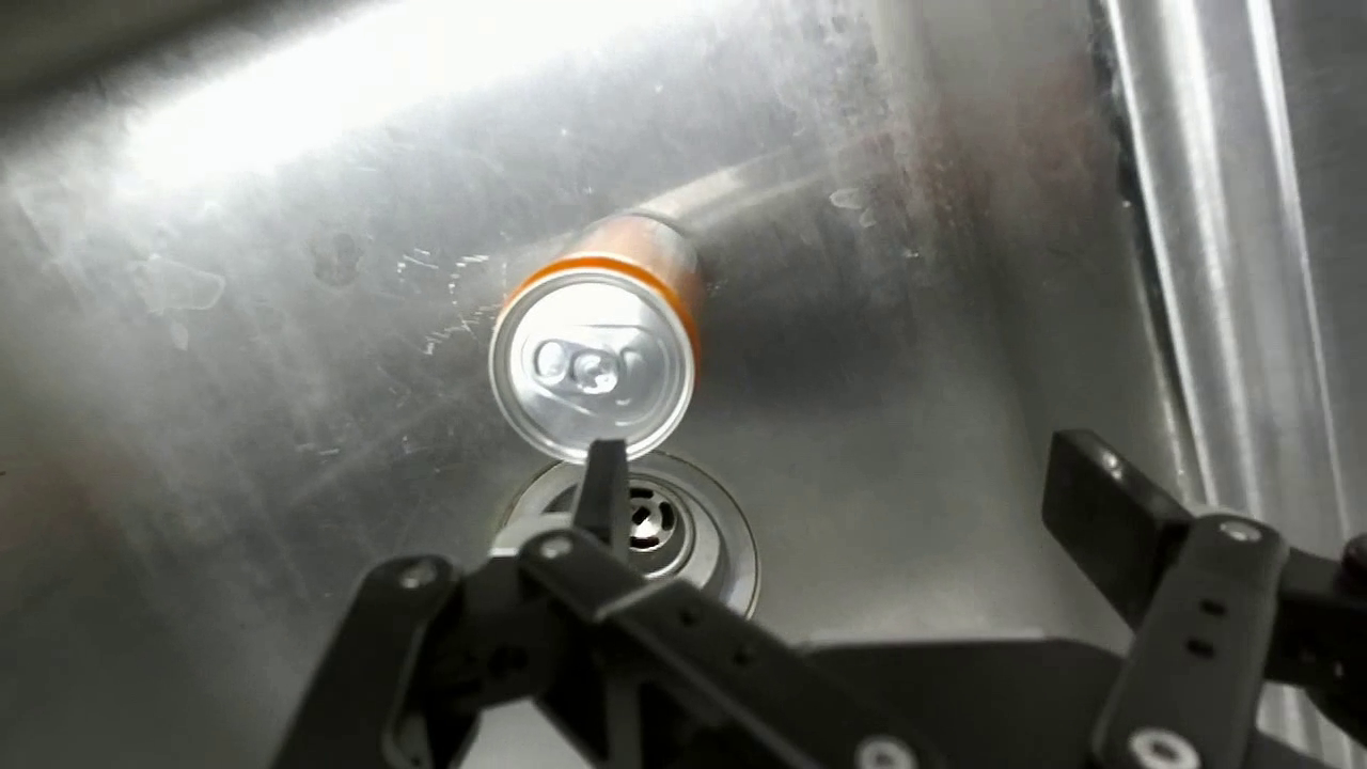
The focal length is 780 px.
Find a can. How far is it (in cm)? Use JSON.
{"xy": [595, 348], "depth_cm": 20.5}
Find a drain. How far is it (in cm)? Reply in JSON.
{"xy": [690, 532], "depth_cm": 32.3}
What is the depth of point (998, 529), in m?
0.314
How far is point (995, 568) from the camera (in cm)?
31.8
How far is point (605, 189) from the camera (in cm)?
28.4
